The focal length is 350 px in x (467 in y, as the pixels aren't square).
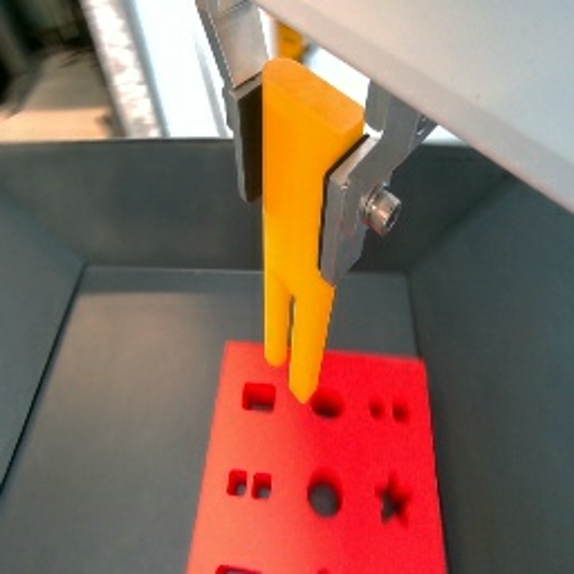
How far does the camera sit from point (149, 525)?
37.7 centimetres

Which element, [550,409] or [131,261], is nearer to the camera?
[550,409]

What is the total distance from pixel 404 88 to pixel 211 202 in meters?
0.414

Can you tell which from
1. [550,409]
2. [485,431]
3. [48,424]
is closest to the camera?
[550,409]

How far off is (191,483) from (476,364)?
1.096ft

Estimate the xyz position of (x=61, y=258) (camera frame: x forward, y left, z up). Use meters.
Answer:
(0.513, 0.323, 0.031)

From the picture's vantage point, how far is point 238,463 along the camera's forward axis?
355 millimetres

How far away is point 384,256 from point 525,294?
0.176 meters

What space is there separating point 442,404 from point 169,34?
1.577ft

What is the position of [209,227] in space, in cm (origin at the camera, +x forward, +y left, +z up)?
(48.7, 9.9, 6.2)

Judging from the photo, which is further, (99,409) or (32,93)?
(32,93)

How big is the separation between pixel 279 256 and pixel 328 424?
0.782ft

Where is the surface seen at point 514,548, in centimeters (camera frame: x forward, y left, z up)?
(30.7, -20.7, -17.4)

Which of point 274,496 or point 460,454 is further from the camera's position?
point 460,454

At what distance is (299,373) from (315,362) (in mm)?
14

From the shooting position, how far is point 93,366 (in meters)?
0.463

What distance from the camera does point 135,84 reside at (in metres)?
0.442

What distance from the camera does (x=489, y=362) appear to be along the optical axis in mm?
373

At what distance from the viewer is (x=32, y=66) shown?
1968 mm

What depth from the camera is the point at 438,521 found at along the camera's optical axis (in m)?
0.325

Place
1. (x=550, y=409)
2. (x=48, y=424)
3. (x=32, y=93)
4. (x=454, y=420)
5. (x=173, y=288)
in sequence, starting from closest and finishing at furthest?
(x=550, y=409)
(x=454, y=420)
(x=48, y=424)
(x=173, y=288)
(x=32, y=93)

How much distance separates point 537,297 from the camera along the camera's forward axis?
0.355m

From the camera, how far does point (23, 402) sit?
43.1 centimetres
